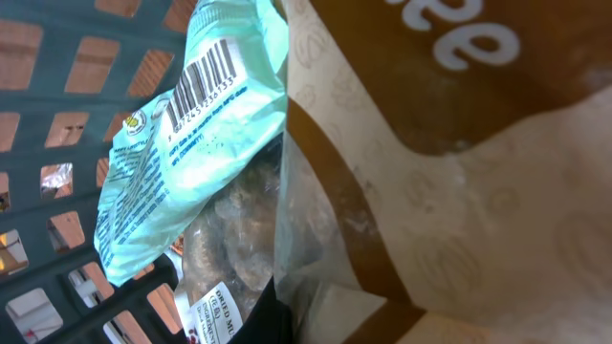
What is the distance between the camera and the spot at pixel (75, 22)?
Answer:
The camera is 3.7 in from the spot at pixel (75, 22).
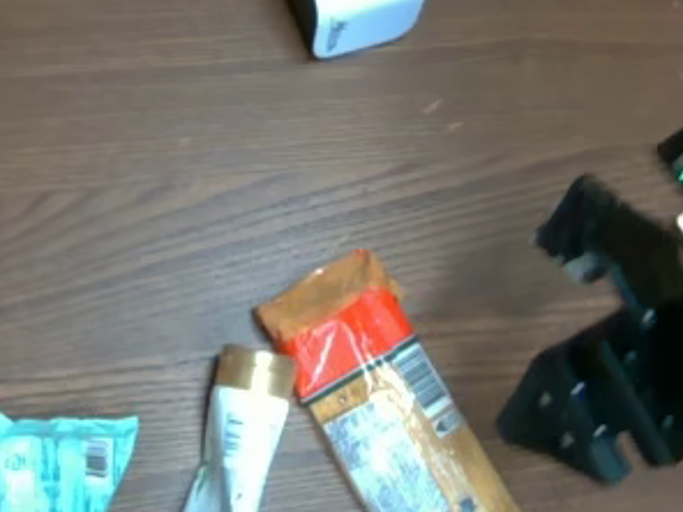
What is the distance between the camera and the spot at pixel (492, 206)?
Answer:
The camera is 22.7 in from the spot at pixel (492, 206).
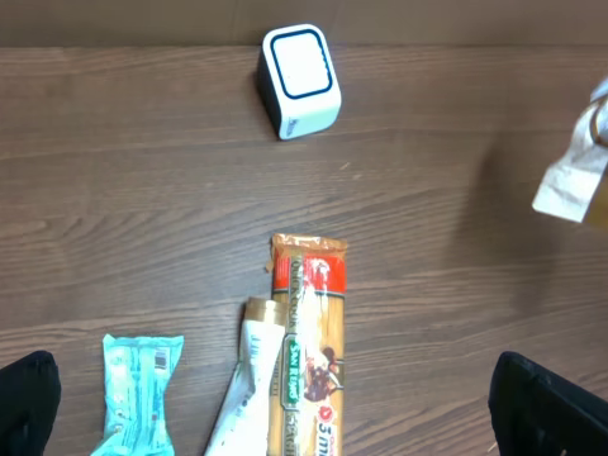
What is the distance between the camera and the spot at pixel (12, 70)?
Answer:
The camera is 20.2 in from the spot at pixel (12, 70).
